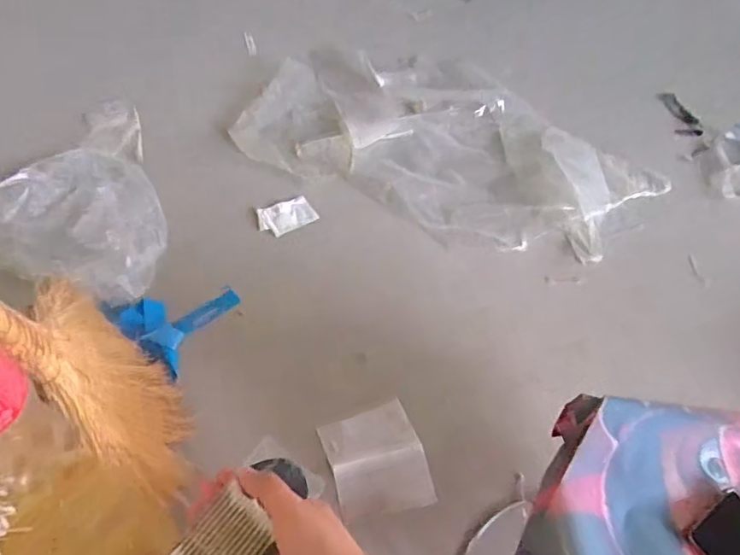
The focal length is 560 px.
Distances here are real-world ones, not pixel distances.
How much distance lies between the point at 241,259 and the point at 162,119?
48.5cm

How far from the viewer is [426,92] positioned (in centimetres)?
150.2

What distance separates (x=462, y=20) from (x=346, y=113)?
22.27 inches

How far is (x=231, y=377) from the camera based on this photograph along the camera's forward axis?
1089 mm

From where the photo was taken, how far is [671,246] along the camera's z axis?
118.1 centimetres

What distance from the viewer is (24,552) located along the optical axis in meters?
0.425

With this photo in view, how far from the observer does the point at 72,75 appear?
163.9 centimetres

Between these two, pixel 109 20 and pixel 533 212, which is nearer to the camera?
pixel 533 212

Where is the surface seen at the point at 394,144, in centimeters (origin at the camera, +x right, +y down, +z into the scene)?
(6.0, -32.8, 138.6)

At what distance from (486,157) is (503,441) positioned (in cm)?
70.4

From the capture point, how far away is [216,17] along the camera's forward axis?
5.487 ft

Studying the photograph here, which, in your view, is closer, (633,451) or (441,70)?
(633,451)

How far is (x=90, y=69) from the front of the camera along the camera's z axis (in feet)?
5.343

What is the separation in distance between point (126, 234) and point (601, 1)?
1472mm

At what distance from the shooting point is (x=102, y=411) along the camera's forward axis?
2.521 feet

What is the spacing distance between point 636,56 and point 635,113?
147mm

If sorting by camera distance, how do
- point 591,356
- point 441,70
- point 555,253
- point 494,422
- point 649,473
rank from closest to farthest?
point 649,473 → point 494,422 → point 591,356 → point 555,253 → point 441,70

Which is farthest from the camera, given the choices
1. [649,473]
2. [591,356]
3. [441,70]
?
[441,70]

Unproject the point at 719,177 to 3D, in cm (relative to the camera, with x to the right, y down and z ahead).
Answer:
(83.4, -23.9, 134.0)

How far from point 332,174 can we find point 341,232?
16.6cm

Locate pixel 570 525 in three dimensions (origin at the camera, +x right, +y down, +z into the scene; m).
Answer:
(0.188, 0.233, 0.527)

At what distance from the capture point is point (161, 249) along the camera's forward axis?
1.208 m

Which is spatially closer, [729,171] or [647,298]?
[647,298]
